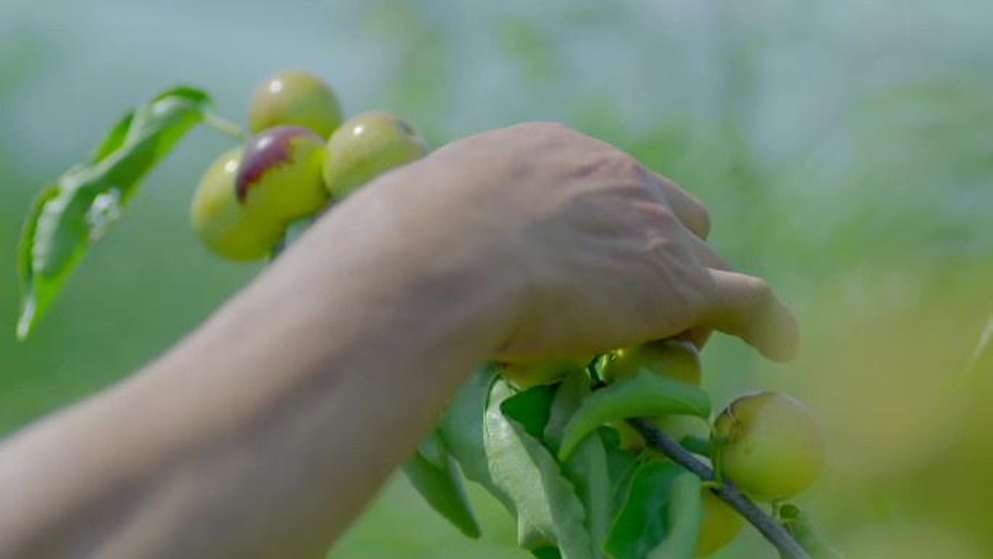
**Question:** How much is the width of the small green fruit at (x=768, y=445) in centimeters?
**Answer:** 2.7

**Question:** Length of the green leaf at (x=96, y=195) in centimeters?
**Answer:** 8.8

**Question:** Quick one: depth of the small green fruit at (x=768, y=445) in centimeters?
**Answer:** 48.3

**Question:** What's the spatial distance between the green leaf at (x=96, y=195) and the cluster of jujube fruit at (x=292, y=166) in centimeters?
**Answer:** 7.3

